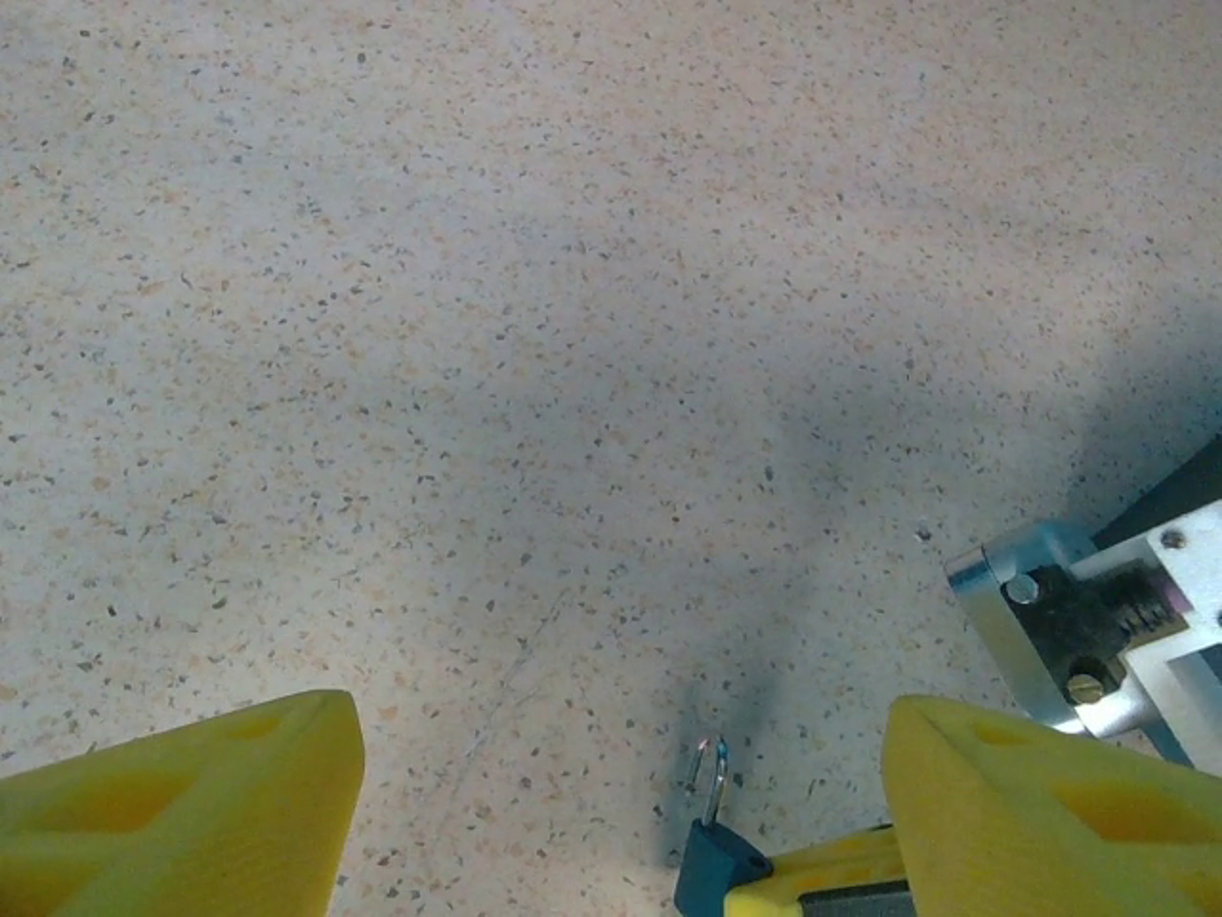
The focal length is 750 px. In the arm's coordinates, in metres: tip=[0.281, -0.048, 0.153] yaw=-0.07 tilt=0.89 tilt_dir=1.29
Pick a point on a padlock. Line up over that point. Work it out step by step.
Padlock: pixel (722, 860)
Spot straight below the gripper: (505, 749)
Gap right in the picture ~ 0.055 m
Gap up in the picture ~ -0.028 m
Picture right, in the arm's axes = (cos(yaw), sin(yaw)) = (cos(-0.07), sin(-0.07)) = (0.998, -0.070)
Picture up, in the arm's axes = (-sin(yaw), cos(yaw)) = (0.070, 0.998)
Move = gap right * picture right + gap up * picture up = 0.055 * (0.998, -0.070) + (-0.028) * (0.070, 0.998) = (0.053, -0.032) m
Goal = tip + move = (0.281, -0.048) + (0.053, -0.032) = (0.334, -0.080) m
Length of the move = sqrt(0.053**2 + (-0.032)**2) = 0.062 m
Already lined up (within 0.02 m)? 0.062 >= 0.02, so no
